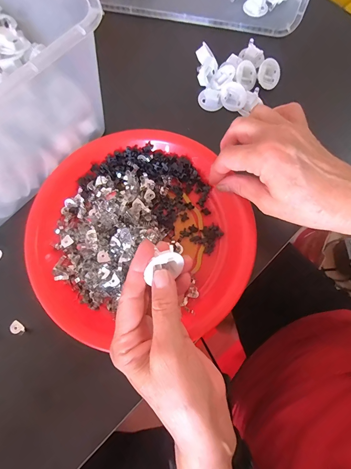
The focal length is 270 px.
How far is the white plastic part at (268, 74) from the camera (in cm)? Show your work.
Edge pixels: (268, 57), (268, 90)
True size ≈ 4.1 cm
Apparent size = 90 − 57 = 33 px
Depth = focal length × true size / apparent size = 270 × 4.1 / 33 = 33.5 cm
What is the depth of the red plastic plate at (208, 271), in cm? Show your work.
Edge pixels: (23, 240), (257, 240)
True size ≈ 24.9 cm
Apparent size = 257 − 23 = 234 px
Depth = focal length × true size / apparent size = 270 × 24.9 / 234 = 28.7 cm
